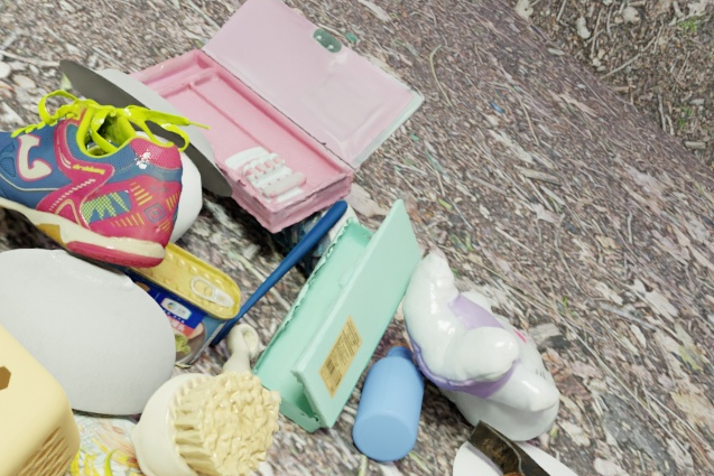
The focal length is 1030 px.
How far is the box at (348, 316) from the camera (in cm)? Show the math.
Edges: (405, 206), (283, 414)
Physical size: about 18.2 cm
Size in pixels = sqrt((405 - 283)^2 + (414 - 206)^2) = 241 px
Distance from the camera = focal length * physical size / size in pixels = 1030 * 18.2 / 241 = 77.8 cm
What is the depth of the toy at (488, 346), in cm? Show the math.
Edges: (407, 288), (549, 429)
Physical size: about 16.6 cm
Size in pixels = sqrt((549 - 407)^2 + (429 - 288)^2) = 200 px
Distance from the camera = focal length * physical size / size in pixels = 1030 * 16.6 / 200 = 85.5 cm
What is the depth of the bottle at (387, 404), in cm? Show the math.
Edges: (404, 347), (378, 462)
Physical size: about 9.4 cm
Size in pixels = sqrt((404 - 378)^2 + (462 - 347)^2) = 118 px
Distance from the camera = focal length * physical size / size in pixels = 1030 * 9.4 / 118 = 82.1 cm
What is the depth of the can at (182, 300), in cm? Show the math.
Edges: (166, 247), (215, 336)
Physical size: about 7.2 cm
Size in pixels = sqrt((215 - 166)^2 + (336 - 247)^2) = 102 px
Distance from the camera = focal length * physical size / size in pixels = 1030 * 7.2 / 102 = 72.7 cm
